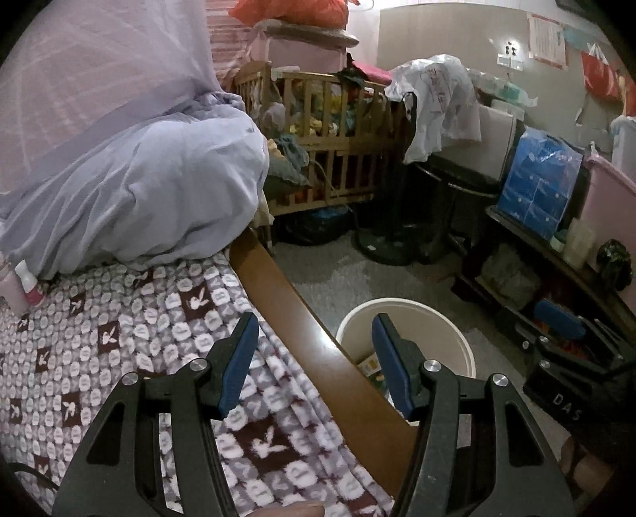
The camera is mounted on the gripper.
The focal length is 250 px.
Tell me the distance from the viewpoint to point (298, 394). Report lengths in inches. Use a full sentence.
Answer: Point (298, 394) is at a depth of 8.3 inches.
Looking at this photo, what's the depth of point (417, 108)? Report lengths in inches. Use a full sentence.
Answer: The estimated depth of point (417, 108) from the camera is 29.1 inches.
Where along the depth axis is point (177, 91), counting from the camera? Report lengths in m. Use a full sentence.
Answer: Looking through the camera, point (177, 91) is about 0.427 meters away.
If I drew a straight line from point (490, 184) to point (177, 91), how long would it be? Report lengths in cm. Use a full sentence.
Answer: The distance from point (490, 184) to point (177, 91) is 113.7 centimeters.
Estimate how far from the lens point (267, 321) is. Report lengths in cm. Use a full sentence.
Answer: The z-distance from the camera to point (267, 321) is 31.0 centimeters.
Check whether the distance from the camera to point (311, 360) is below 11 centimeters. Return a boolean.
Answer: False
